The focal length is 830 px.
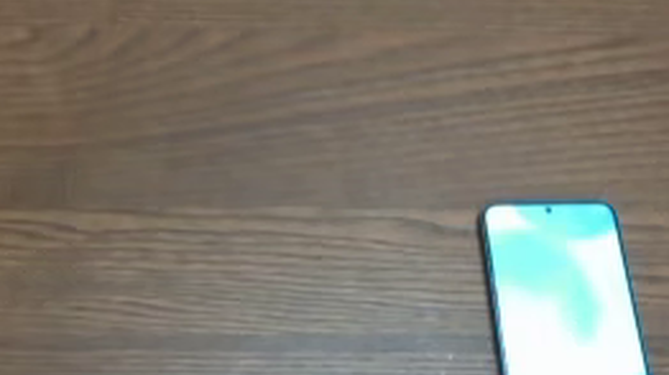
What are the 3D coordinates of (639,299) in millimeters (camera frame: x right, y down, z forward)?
(165, 62, 470)

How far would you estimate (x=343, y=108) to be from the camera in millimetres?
500

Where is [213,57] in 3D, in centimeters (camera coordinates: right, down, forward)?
(-7.4, -7.8, 50.5)

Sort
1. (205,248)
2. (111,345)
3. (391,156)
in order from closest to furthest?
(111,345) → (205,248) → (391,156)

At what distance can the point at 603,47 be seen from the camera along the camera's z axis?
54.5cm

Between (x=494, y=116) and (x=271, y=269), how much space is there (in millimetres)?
166

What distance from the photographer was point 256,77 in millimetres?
502

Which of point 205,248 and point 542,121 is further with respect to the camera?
point 542,121

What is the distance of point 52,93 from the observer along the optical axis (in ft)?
1.57

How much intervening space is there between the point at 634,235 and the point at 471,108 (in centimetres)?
11.8

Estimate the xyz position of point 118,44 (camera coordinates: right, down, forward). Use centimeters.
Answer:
(-13.1, -8.6, 50.0)

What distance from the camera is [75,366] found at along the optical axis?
408 millimetres

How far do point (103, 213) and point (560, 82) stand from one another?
284 millimetres

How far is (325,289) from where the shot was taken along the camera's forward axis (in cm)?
44.6

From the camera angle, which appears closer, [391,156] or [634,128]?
[391,156]

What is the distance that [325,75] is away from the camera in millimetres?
509

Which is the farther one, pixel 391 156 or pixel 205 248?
pixel 391 156

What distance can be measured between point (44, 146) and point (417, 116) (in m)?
0.22

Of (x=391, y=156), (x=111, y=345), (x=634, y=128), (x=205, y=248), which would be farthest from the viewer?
(x=634, y=128)

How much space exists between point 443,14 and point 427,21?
0.01 metres

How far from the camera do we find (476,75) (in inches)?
20.58

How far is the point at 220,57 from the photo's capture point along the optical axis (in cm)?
50.5

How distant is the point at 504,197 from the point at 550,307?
0.231ft
